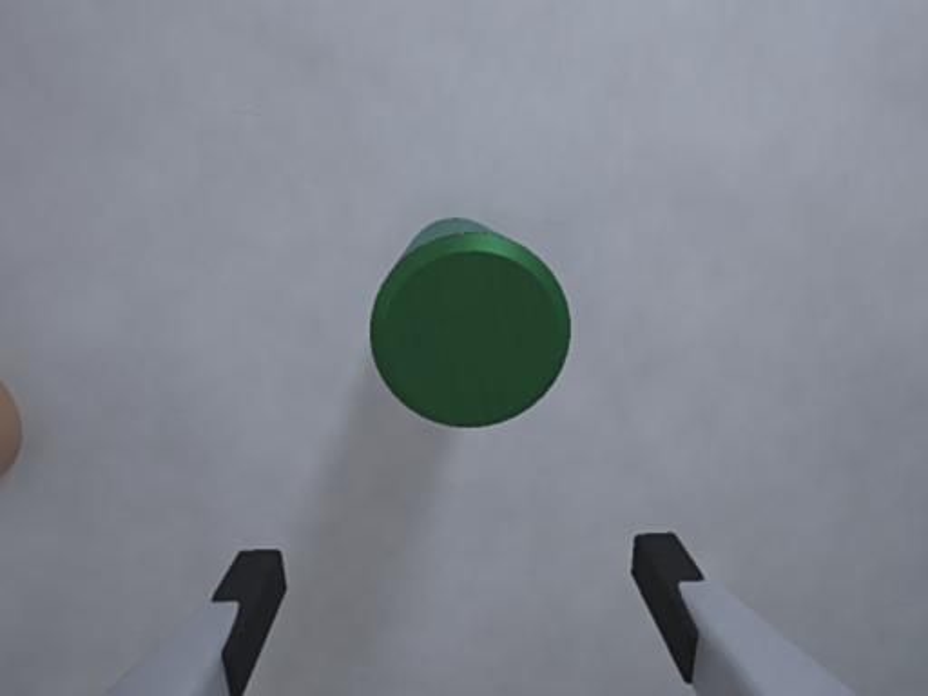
| pre-approach end effector alignment for the can at (468, 327) | right 0.1 inches, up 1.2 inches |
| Cam view up-or-down from the tool axis for the spot at pixel (461, 238) | up |
| three-part TCP move to the spot at pixel (396, 209) | left 1.1 inches, up 2.3 inches, forward 7.1 inches |
| gripper centering move for the spot at pixel (133, 35) | left 5.5 inches, up 5.2 inches |
| viewer distance to the can at (468, 327) | 4.9 inches |
